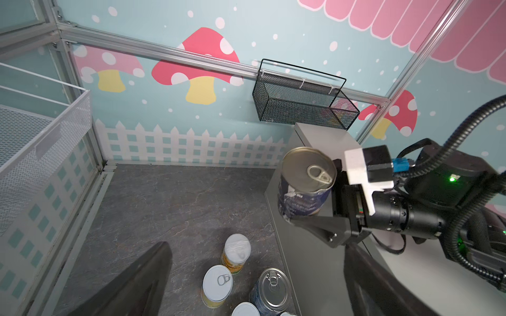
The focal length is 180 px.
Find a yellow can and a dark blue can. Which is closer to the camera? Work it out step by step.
Yellow can: pixel (236, 253), depth: about 48.9 cm
Dark blue can: pixel (308, 169), depth: about 24.2 cm
Depths: 24.2 < 48.9
Closer: dark blue can
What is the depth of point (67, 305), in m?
0.40
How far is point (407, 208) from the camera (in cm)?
24.1
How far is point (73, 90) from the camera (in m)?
0.52
